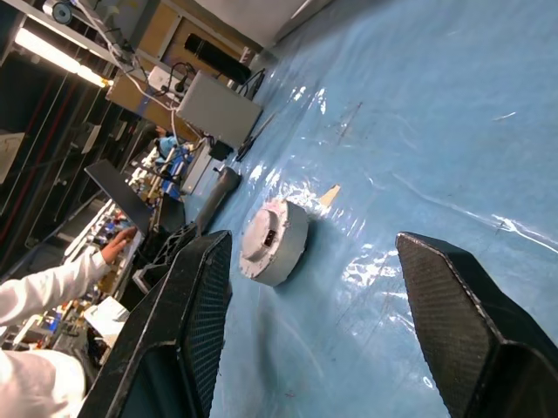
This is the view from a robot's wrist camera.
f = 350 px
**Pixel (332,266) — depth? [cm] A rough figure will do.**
28 centimetres.

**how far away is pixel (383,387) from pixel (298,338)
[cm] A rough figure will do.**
10 centimetres.

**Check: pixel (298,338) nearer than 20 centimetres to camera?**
No.

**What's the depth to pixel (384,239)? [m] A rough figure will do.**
0.24 metres.

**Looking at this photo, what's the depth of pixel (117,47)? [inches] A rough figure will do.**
36 inches.

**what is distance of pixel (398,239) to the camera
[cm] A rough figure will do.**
10 centimetres.

